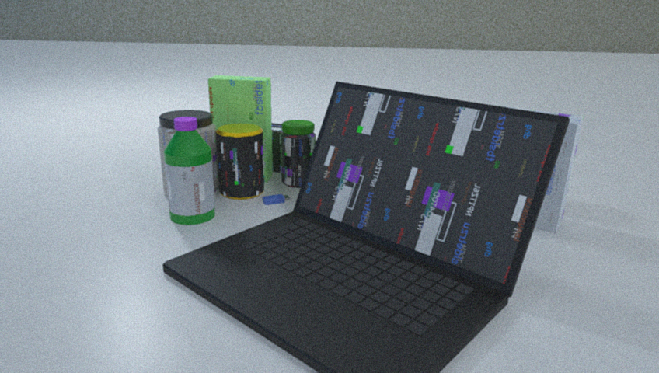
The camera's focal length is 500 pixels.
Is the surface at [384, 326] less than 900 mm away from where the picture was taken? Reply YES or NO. YES
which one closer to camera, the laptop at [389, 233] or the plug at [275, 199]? the laptop
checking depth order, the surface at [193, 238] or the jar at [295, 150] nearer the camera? the surface at [193, 238]
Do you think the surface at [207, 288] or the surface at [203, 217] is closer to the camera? the surface at [207, 288]
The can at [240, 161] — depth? approx. 775 mm
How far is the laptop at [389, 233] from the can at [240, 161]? approx. 276 mm
